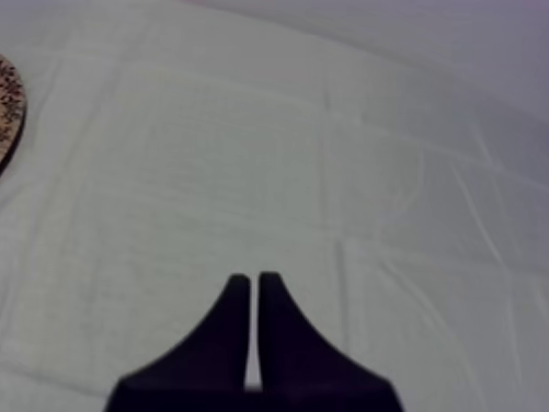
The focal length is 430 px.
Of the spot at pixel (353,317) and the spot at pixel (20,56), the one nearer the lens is the spot at pixel (353,317).
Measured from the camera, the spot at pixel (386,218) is 15.2 inches away.
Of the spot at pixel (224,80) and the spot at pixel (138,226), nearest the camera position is the spot at pixel (138,226).
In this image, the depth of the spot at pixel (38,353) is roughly 8.8 inches.
